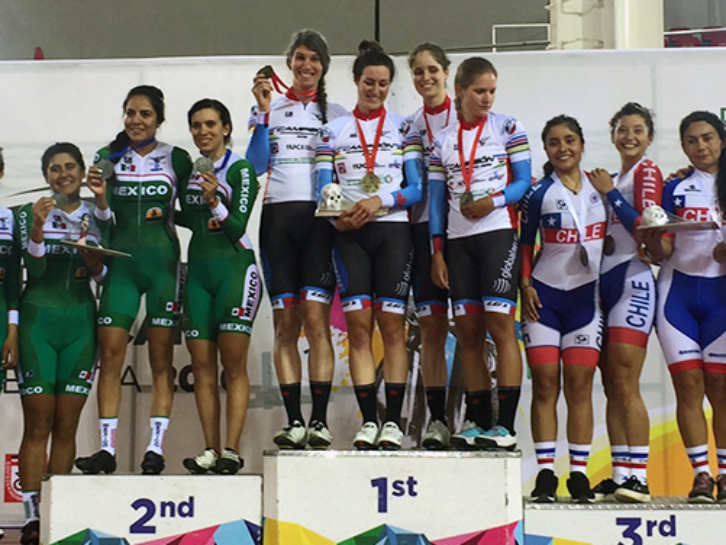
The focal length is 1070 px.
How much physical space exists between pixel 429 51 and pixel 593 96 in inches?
59.3

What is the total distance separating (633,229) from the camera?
4.84 m

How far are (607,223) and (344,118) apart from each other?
132cm

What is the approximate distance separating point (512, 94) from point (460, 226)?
1641 mm

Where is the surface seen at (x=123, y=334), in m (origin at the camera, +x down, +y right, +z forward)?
(0.29, -1.11, 4.97)

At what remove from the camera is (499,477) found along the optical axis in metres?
4.42

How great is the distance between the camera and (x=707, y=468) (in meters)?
4.77

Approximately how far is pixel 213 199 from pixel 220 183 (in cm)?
17

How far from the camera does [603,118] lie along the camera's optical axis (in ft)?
19.7

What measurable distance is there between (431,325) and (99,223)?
1682mm

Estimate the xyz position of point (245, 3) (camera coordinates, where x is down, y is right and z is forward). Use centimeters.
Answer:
(-320, -140, 1277)

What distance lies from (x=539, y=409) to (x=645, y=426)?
473mm

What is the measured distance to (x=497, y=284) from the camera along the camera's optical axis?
180 inches

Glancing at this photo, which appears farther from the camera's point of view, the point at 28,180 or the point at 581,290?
the point at 28,180

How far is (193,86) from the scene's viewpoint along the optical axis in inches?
244

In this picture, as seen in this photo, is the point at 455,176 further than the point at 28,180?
No

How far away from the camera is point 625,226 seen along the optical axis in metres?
4.91

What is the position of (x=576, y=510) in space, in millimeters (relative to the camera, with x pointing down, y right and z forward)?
(996, 890, 4459)

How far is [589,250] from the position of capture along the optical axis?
479 centimetres

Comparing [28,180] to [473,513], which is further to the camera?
[28,180]

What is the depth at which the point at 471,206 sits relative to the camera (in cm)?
461
